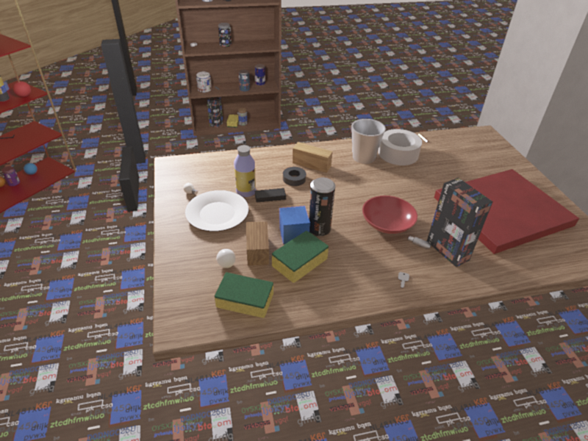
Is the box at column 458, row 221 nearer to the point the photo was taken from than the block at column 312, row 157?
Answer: Yep.
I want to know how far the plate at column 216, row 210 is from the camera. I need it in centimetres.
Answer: Approx. 111.0 cm.
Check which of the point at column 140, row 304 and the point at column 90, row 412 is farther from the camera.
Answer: The point at column 140, row 304.
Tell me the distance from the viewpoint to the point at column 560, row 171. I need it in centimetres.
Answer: Approx. 208.1 cm.
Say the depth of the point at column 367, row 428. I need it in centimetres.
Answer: Approx. 161.8 cm.
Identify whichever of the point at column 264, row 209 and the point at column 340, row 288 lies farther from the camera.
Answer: The point at column 264, row 209.
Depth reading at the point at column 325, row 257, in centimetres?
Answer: Approx. 99.0 cm.
